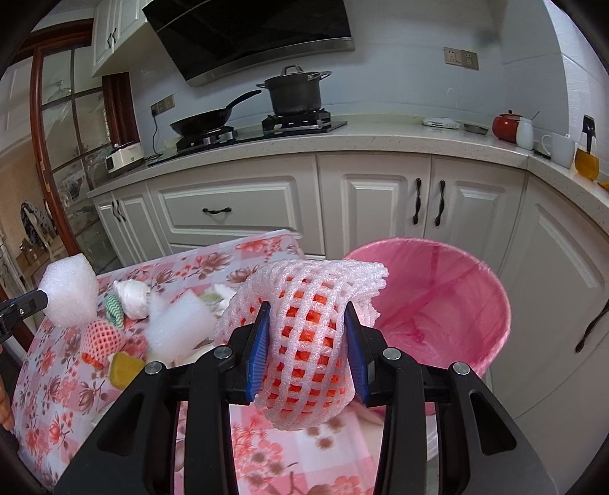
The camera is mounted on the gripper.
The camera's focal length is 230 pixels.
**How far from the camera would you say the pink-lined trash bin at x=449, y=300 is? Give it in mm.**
About 333 millimetres

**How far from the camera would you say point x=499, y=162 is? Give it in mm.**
About 397 millimetres

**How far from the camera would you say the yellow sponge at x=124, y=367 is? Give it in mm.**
About 196 millimetres

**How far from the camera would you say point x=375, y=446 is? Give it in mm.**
About 176 millimetres

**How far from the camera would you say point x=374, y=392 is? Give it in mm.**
About 63 millimetres

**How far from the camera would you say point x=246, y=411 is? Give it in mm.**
About 215 millimetres

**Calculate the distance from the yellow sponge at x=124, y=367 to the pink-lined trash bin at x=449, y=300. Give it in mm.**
About 485 millimetres

